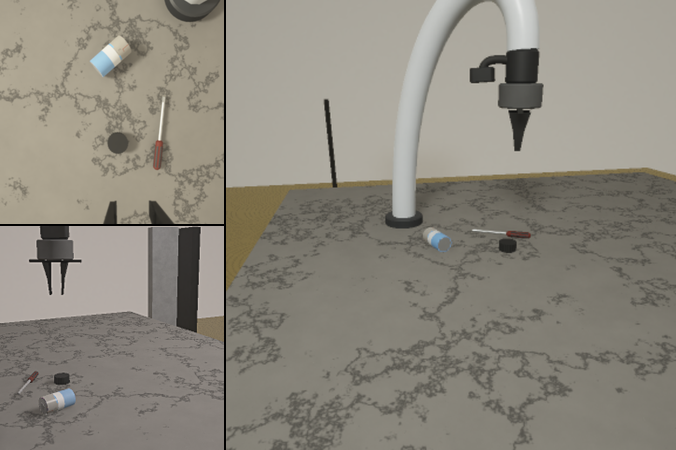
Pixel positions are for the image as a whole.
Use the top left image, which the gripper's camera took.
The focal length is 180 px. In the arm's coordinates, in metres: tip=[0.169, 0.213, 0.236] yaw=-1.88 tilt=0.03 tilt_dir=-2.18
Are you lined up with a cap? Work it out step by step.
Cap: at (117, 142)
Where the gripper would land: (119, 147)
Offset right in the picture ~ -0.001 m
Offset up in the picture ~ 0.008 m
Picture right, in the arm's axes = (cos(yaw), sin(yaw)) = (cos(-1.88), sin(-1.88)) = (-0.304, -0.953)
Picture up, in the arm's axes = (-sin(yaw), cos(yaw)) = (0.953, -0.304)
Move = offset right * picture right + offset up * picture up = -0.001 * (-0.304, -0.953) + 0.008 * (0.953, -0.304) = (0.008, -0.001) m
Goal = tip + move = (0.169, 0.213) + (0.008, -0.001) = (0.177, 0.212) m
Length of the move = sqrt(0.008**2 + (-0.001)**2) = 0.008 m
Lined up (within 0.02 m)? 0.008 < 0.02, so yes
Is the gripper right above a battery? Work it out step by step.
Battery: at (110, 55)
Where the gripper would land: (119, 147)
Offset right in the picture ~ -0.010 m
Offset up in the picture ~ 0.147 m
Picture right, in the arm's axes = (cos(yaw), sin(yaw)) = (cos(-1.88), sin(-1.88)) = (-0.304, -0.953)
Picture up, in the arm's axes = (-sin(yaw), cos(yaw)) = (0.953, -0.304)
Move = offset right * picture right + offset up * picture up = -0.010 * (-0.304, -0.953) + 0.147 * (0.953, -0.304) = (0.143, -0.035) m
Goal = tip + move = (0.169, 0.213) + (0.143, -0.035) = (0.312, 0.178) m
Length of the move = sqrt(0.143**2 + (-0.035)**2) = 0.147 m
Lined up (within 0.02 m)? 0.147 >= 0.02, so no
